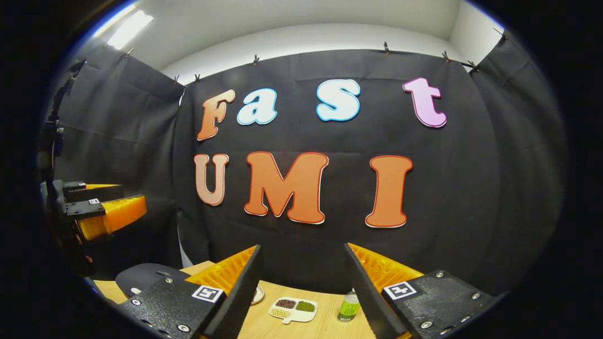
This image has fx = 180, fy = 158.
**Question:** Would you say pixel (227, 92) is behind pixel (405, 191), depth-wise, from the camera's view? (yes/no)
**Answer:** yes

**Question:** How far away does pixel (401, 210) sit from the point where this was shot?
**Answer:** Looks like 57 centimeters.

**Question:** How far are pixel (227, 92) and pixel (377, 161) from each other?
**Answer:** The distance is about 92 centimeters.

